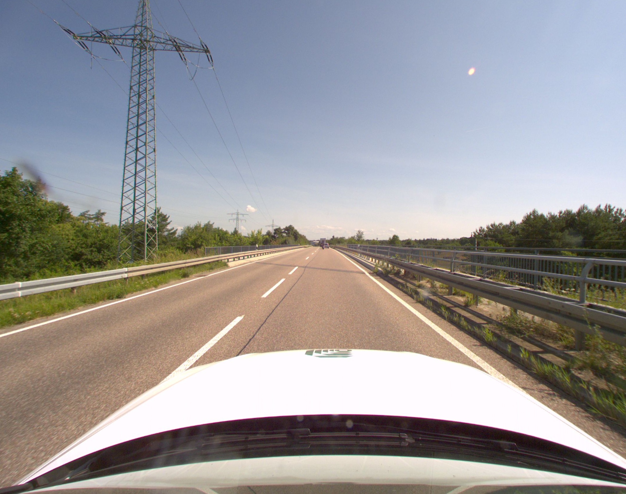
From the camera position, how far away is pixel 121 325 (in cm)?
592

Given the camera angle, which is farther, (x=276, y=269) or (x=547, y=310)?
(x=276, y=269)

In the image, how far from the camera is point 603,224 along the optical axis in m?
46.1

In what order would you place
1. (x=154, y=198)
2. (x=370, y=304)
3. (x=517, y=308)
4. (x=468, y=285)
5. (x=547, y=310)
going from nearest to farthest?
(x=547, y=310) < (x=517, y=308) < (x=468, y=285) < (x=370, y=304) < (x=154, y=198)

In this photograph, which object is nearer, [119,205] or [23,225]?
[23,225]

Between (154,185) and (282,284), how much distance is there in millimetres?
33441

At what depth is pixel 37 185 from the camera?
13.4m

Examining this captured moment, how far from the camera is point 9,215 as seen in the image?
462 inches

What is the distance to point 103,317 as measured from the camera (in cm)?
650

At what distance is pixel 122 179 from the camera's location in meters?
34.4

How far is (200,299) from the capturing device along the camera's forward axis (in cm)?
847

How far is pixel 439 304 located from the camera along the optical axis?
20.9 ft

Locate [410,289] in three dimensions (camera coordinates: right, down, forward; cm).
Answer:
(288, 123, 828)

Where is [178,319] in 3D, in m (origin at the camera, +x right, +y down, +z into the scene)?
(-2.81, 1.51, 6.18)

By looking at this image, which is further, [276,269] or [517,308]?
[276,269]

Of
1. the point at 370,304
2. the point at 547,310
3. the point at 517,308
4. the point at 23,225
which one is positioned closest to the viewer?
the point at 547,310

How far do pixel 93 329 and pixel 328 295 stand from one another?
5465mm

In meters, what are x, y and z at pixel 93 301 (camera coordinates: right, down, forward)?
(-5.70, 1.41, 7.73)

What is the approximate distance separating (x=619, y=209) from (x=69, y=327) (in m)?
76.6

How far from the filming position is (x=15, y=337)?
528 centimetres

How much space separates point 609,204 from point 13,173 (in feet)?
259

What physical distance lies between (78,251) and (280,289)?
40.9 m

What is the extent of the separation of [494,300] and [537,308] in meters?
1.00
